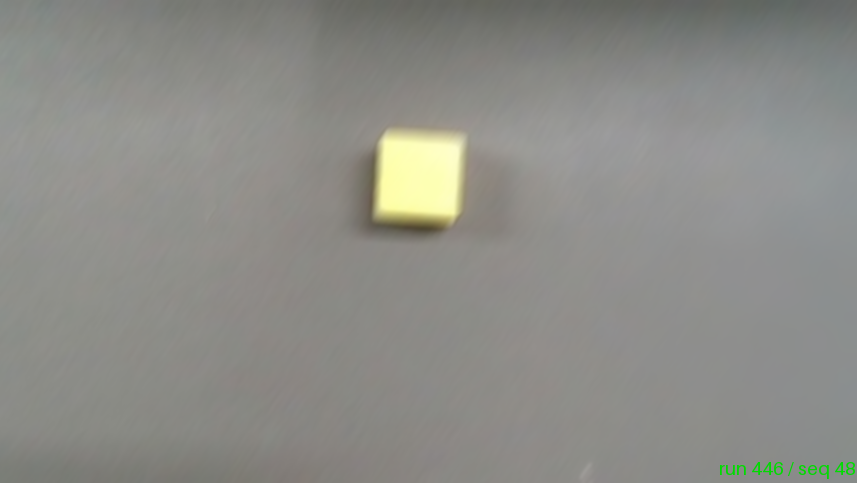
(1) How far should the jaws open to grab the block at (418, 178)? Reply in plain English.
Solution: Maybe 0.053 m.
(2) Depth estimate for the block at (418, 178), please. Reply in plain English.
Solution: Looks like 0.503 m.
